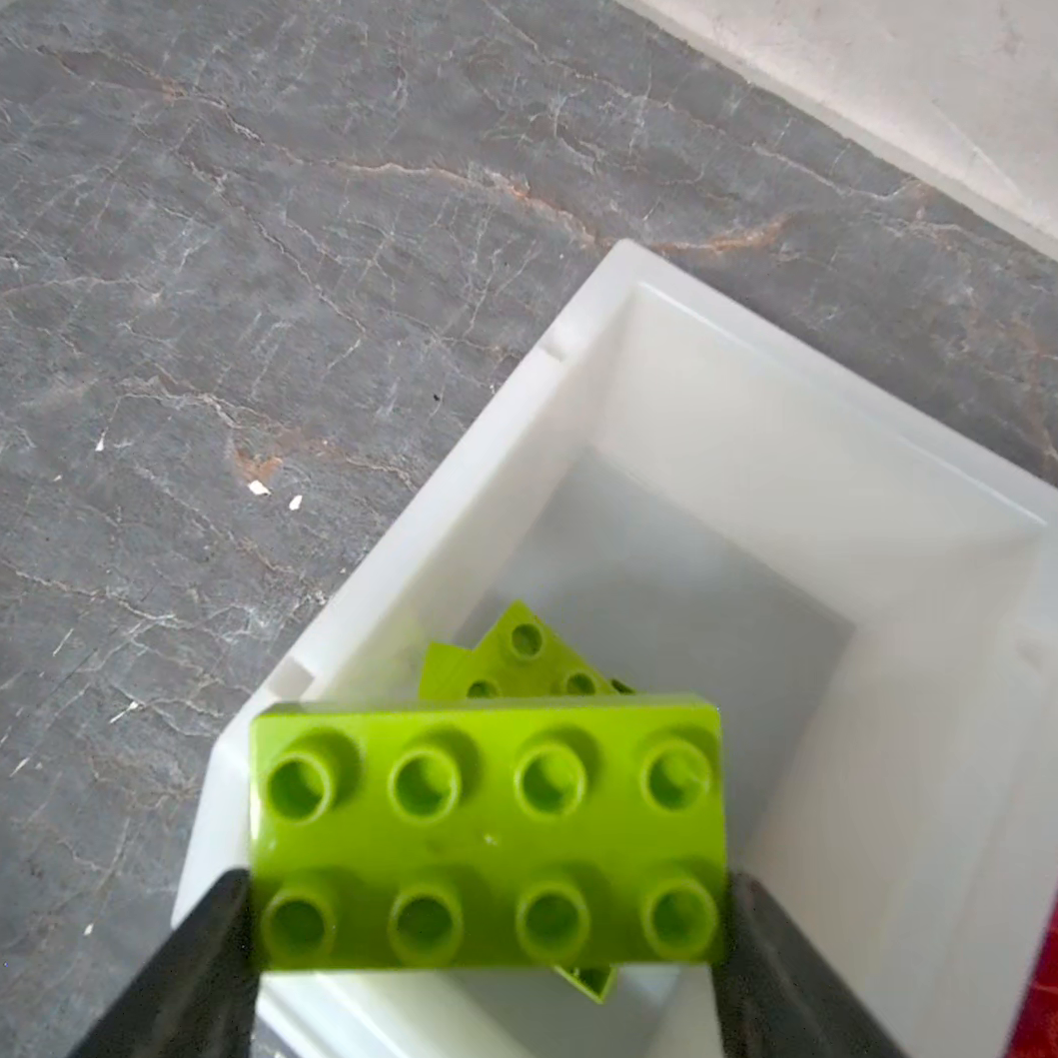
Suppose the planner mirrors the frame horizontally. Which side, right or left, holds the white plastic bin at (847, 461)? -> left
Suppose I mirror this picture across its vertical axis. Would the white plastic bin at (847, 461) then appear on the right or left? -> left
